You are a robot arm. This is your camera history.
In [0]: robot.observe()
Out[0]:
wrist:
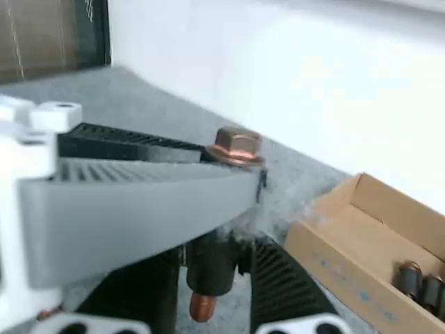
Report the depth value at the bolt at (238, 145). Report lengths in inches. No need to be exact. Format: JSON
{"result_in": 5}
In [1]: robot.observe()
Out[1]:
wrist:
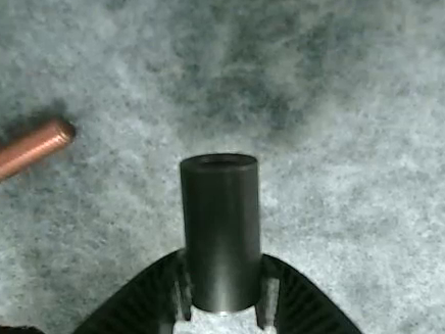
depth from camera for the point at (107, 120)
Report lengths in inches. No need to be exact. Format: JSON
{"result_in": 6}
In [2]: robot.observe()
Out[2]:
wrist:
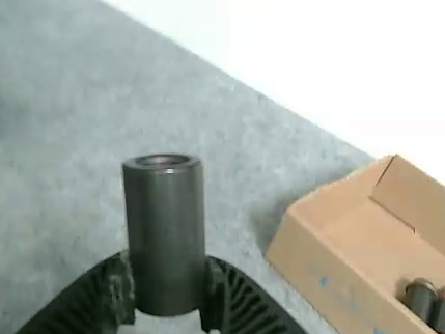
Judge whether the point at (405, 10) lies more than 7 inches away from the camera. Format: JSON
{"result": true}
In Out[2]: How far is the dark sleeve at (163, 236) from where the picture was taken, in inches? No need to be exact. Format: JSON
{"result_in": 4}
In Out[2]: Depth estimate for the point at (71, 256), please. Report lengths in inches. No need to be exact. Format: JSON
{"result_in": 12}
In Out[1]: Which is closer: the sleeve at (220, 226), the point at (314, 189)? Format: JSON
{"result": "sleeve at (220, 226)"}
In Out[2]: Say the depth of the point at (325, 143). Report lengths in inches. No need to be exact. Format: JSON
{"result_in": 19}
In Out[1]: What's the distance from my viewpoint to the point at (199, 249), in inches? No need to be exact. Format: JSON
{"result_in": 4}
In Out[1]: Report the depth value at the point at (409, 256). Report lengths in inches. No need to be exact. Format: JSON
{"result_in": 6}
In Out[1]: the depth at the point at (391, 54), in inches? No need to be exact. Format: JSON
{"result_in": 5}
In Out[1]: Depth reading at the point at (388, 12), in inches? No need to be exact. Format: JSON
{"result_in": 5}
